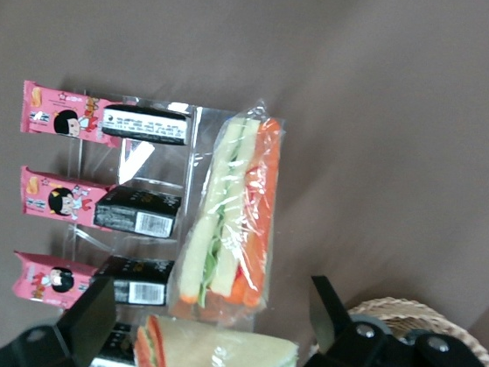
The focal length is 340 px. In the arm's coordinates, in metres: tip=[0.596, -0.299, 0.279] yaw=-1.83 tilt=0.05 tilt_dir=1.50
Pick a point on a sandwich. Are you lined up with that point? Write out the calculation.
Sandwich: pixel (230, 216)
Going straight down, the gripper lands at: (225, 237)
Offset right in the image ≈ 0.003 m
Offset up in the image ≈ 0.010 m
Image right, in the arm's axes = (cos(yaw), sin(yaw)) = (cos(-1.83), sin(-1.83)) = (-0.256, -0.967)
Image up, in the arm's axes = (-sin(yaw), cos(yaw)) = (0.967, -0.256)
Move = offset right · image right + offset up · image up = 0.003 · (-0.256, -0.967) + 0.010 · (0.967, -0.256) = (0.009, -0.005) m
Goal = tip + move = (0.596, -0.299) + (0.009, -0.005) = (0.605, -0.304) m
Length of the move = √(0.009² + (-0.005)²) = 0.010 m
Lined up (within 0.02 m)? 0.010 < 0.02, so yes
